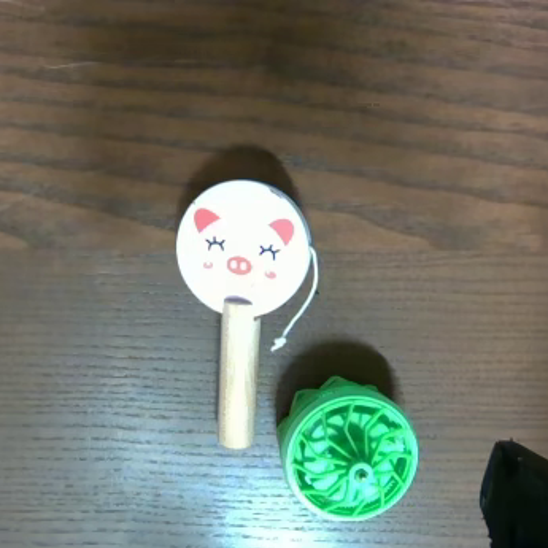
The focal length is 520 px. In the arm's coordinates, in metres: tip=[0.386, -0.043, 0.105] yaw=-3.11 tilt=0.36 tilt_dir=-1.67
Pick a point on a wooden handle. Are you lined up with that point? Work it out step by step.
Wooden handle: at (242, 324)
Going straight down, the gripper lands at: (213, 340)
Error right in the picture ≈ 0.010 m
Error up in the picture ≈ 0.010 m
Picture right, in the arm's axes = (cos(yaw), sin(yaw)) = (cos(-3.11), sin(-3.11)) = (-1.000, -0.032)
Picture up, in the arm's axes = (-sin(yaw), cos(yaw)) = (0.032, -1.000)
Move = error right × picture right + error up × picture up = 0.010 × (-1.000, -0.032) + 0.010 × (0.032, -1.000) = (-0.010, -0.010) m
Target = tip + move = (0.386, -0.043) + (-0.010, -0.010) = (0.376, -0.053) m
Distance to move = √((-0.010)² + (-0.010)²) = 0.014 m
Lined up (within 0.02 m)? 0.014 < 0.02, so yes
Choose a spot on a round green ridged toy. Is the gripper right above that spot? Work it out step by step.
Round green ridged toy: at (347, 437)
Going straight down, the gripper lands at: (213, 340)
Error right in the picture ≈ 0.049 m
Error up in the picture ≈ -0.032 m
Picture right, in the arm's axes = (cos(yaw), sin(yaw)) = (cos(-3.11), sin(-3.11)) = (-1.000, -0.032)
Picture up, in the arm's axes = (-sin(yaw), cos(yaw)) = (0.032, -1.000)
Move = error right × picture right + error up × picture up = 0.049 × (-1.000, -0.032) + (-0.032) × (0.032, -1.000) = (-0.050, 0.030) m
Target = tip + move = (0.386, -0.043) + (-0.050, 0.030) = (0.336, -0.013) m
Distance to move = √((-0.050)² + 0.030²) = 0.058 m
Lined up (within 0.02 m)? 0.058 ≥ 0.02, so no
